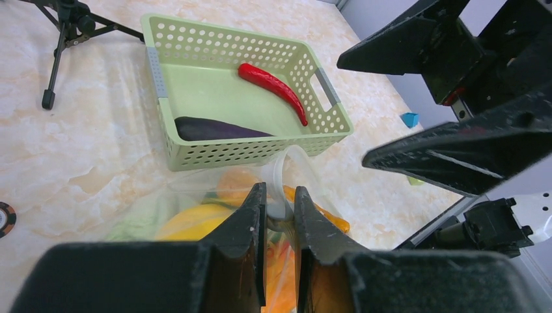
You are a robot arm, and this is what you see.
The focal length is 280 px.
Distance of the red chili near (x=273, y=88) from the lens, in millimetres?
The depth is 522 mm.
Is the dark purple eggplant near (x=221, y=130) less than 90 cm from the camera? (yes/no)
Yes
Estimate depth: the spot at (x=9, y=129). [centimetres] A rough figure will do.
About 30 cm from the camera.
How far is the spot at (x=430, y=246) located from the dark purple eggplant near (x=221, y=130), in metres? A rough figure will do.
That's roughly 0.44 m.
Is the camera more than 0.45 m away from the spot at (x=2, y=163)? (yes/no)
No
